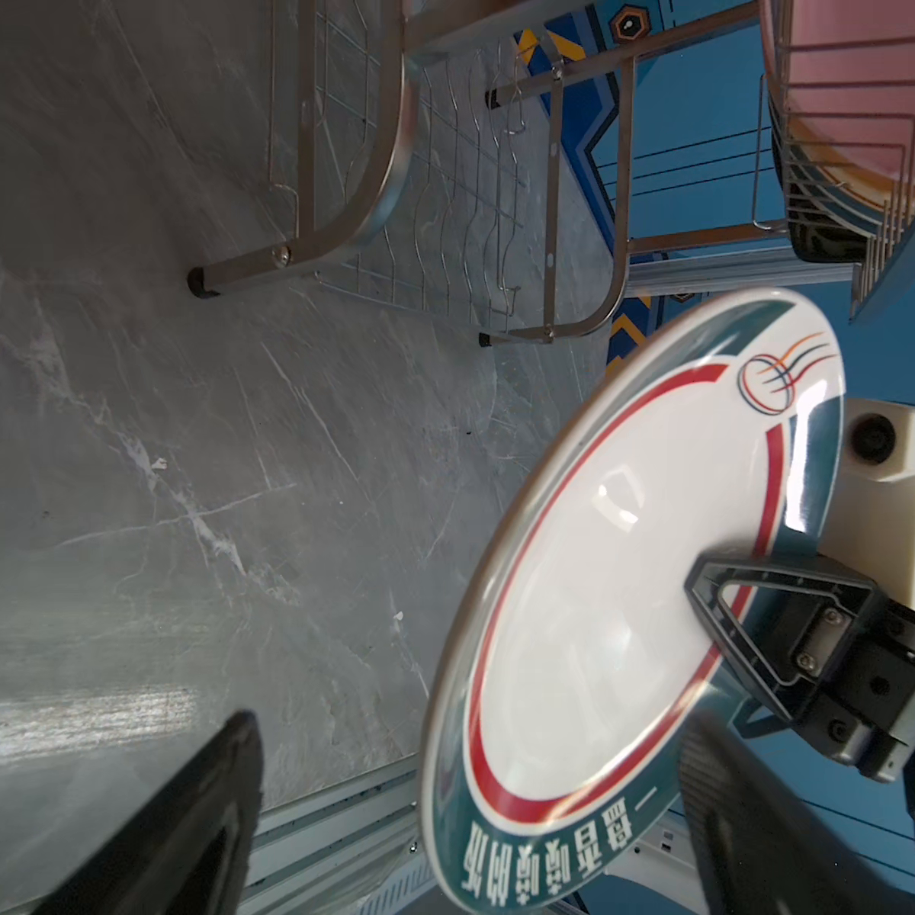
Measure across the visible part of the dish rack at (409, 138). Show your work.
Actual size ≈ 31.3 cm
Edge pixels: (265, 172), (822, 172)
Size in pixels = 822 - 265 = 557 px
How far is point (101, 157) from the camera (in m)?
0.243
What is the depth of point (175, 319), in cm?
27.8
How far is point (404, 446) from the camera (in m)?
0.449
